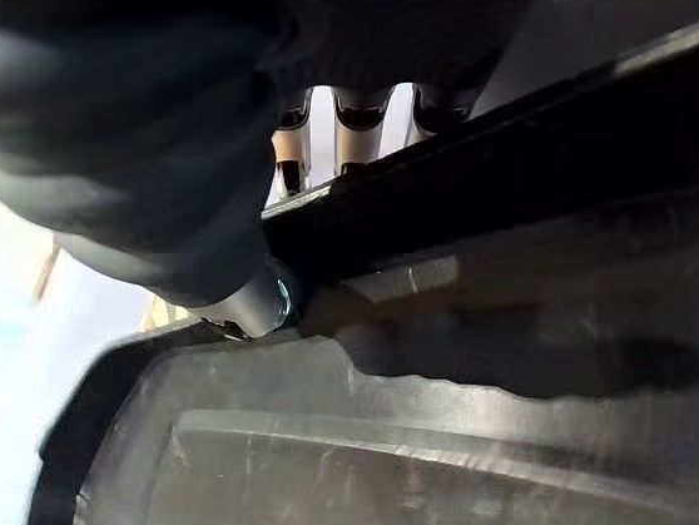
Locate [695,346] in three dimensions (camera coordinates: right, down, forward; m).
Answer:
(0.069, 0.017, 0.081)

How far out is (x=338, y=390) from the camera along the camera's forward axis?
125 mm

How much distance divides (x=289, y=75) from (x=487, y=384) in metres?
0.09

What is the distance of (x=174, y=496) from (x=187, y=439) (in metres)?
0.02

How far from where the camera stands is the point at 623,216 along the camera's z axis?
95 mm

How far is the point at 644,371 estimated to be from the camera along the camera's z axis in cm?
8.4

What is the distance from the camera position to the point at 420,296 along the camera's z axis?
12.1 cm

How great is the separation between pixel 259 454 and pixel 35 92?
0.13 metres

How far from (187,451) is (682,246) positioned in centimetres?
17.8

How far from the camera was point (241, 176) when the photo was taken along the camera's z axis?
0.06 m

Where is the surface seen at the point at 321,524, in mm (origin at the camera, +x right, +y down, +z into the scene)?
(-8, 77, 114)

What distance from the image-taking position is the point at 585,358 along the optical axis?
0.298 feet

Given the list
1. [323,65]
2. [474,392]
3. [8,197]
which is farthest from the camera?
[474,392]

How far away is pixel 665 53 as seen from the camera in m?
0.07

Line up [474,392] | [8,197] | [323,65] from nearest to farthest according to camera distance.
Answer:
[8,197] → [323,65] → [474,392]

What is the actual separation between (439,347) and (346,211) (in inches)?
1.89

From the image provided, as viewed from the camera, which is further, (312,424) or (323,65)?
(312,424)

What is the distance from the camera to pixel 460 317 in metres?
0.11

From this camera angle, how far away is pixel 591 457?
84 millimetres

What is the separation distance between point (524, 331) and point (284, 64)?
8.2 centimetres

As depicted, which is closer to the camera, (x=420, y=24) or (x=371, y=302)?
(x=420, y=24)

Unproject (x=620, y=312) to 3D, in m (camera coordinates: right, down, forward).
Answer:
(0.060, 0.011, 0.089)
